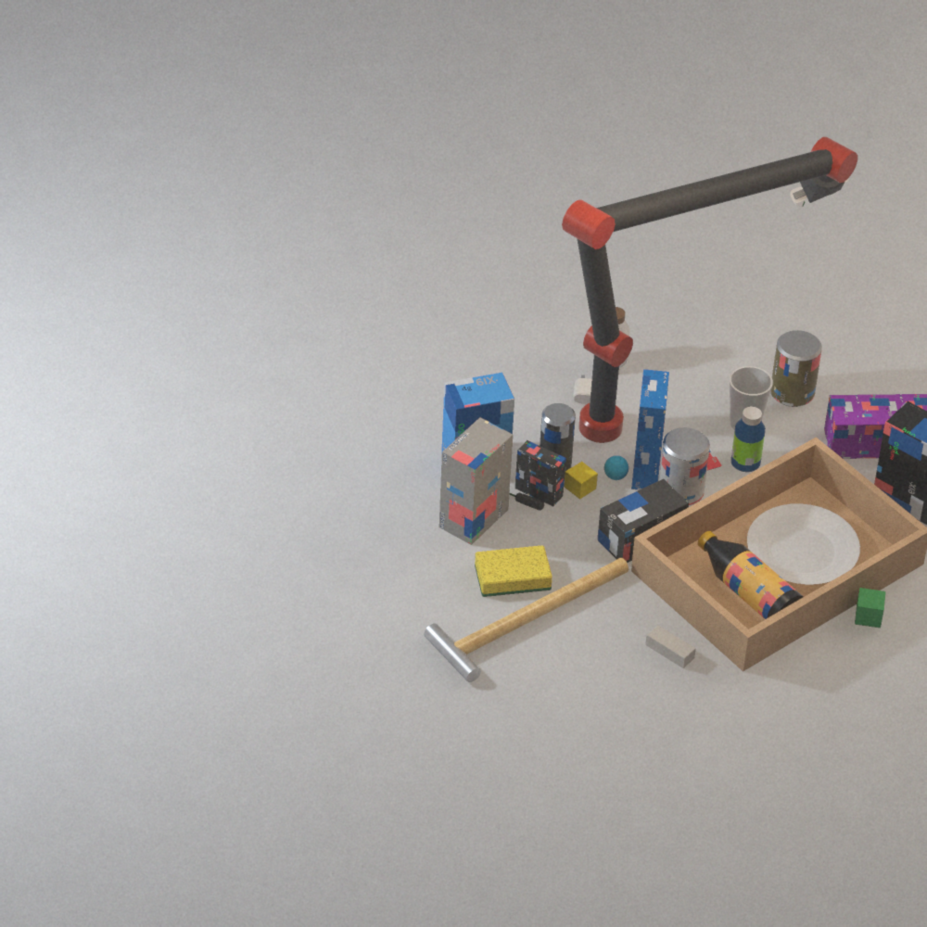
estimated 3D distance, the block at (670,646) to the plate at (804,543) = 0.33m
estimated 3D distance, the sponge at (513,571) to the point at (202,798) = 0.63m
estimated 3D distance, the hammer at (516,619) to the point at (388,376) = 0.60m
